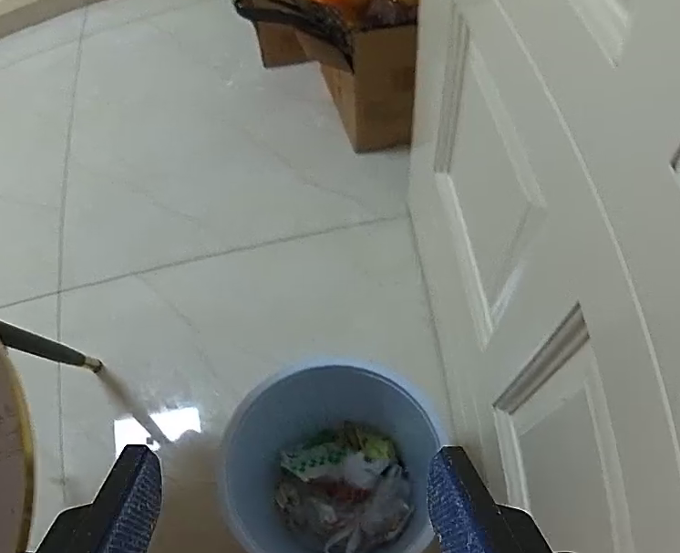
Please report the distance between the lens and the pale blue trash bin near [246, 423]. (Unit: centimetres) A rough figure will do. Answer in JSON.

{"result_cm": 60}

